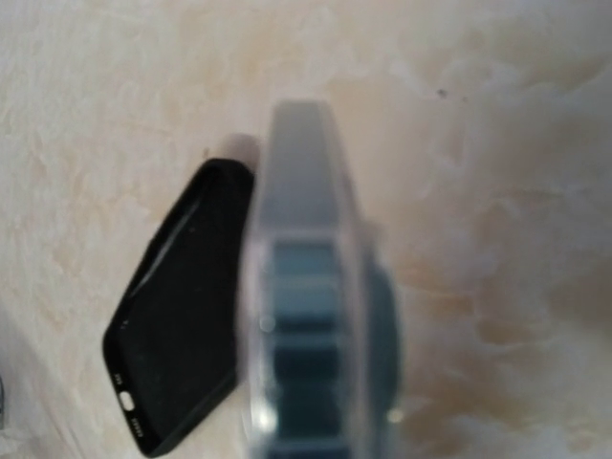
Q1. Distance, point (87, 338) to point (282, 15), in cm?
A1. 23.6 cm

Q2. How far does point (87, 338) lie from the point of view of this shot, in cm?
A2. 30.0 cm

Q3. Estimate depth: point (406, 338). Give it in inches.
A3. 5.7 in

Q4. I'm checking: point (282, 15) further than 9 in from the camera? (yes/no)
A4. no

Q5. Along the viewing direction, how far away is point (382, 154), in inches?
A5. 5.9 in

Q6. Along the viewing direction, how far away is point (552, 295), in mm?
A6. 115 mm

